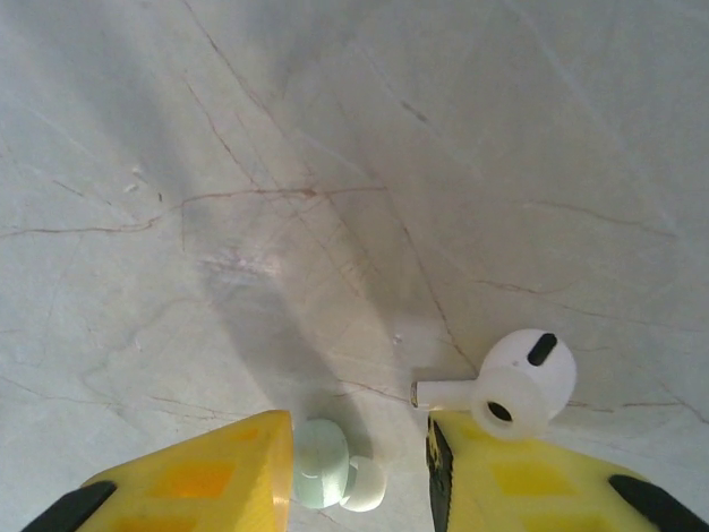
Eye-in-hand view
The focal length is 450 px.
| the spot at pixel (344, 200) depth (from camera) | 8.1 centimetres |
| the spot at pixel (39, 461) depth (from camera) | 14.3 centimetres |
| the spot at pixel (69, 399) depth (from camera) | 12.5 centimetres |
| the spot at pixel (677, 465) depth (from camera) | 9.3 centimetres |
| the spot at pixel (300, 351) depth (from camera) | 10.0 centimetres |
